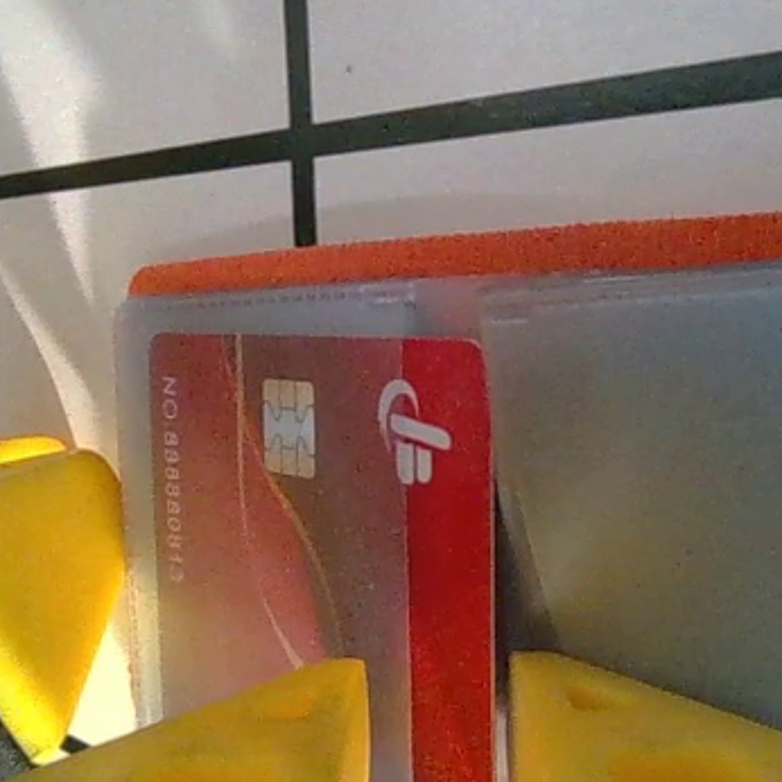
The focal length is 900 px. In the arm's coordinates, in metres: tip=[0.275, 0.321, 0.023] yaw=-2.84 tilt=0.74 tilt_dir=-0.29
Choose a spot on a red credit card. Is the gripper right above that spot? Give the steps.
Red credit card: at (303, 500)
Where the gripper would land: (437, 702)
Offset right in the image ~ -0.018 m
Offset up in the image ~ 0.020 m
Image right, in the arm's axes = (cos(yaw), sin(yaw)) = (cos(-2.84), sin(-2.84)) = (-0.955, -0.297)
Image up, in the arm's axes = (-sin(yaw), cos(yaw)) = (0.297, -0.955)
Move = offset right * image right + offset up * image up = -0.018 * (-0.955, -0.297) + 0.020 * (0.297, -0.955) = (0.023, -0.014) m
Target = tip + move = (0.275, 0.321) + (0.023, -0.014) = (0.298, 0.307) m
Length of the move = sqrt(0.023**2 + (-0.014)**2) = 0.027 m
Lined up (within 0.02 m)? 0.027 >= 0.02, so no
